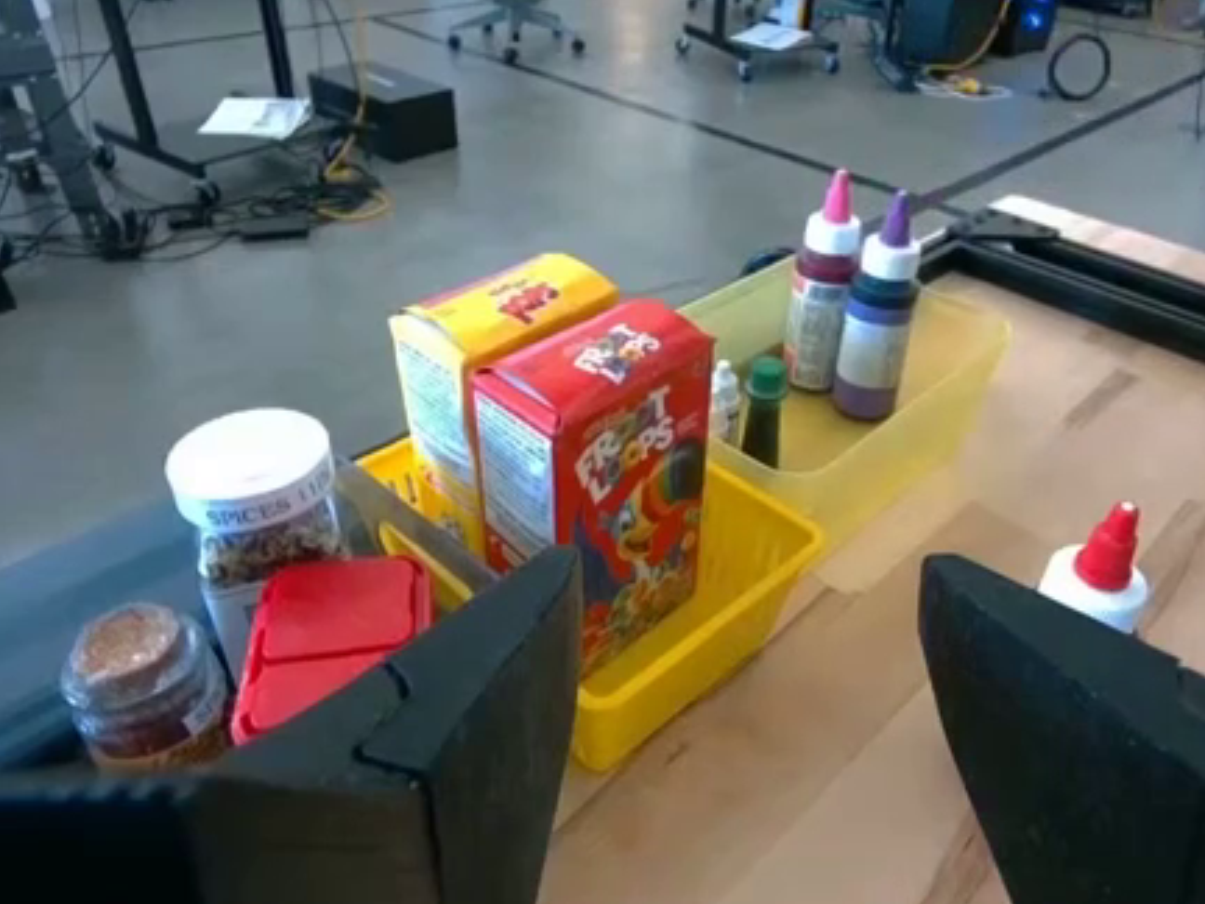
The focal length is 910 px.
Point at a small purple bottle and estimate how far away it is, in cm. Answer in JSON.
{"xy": [882, 285], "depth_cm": 43.7}
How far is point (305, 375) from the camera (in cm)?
203.6
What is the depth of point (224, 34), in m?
4.13
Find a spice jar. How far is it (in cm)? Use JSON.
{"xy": [146, 690], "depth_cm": 25.5}
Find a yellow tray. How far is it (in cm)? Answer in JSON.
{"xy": [760, 542], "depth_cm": 34.0}
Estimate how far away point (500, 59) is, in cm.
425.1
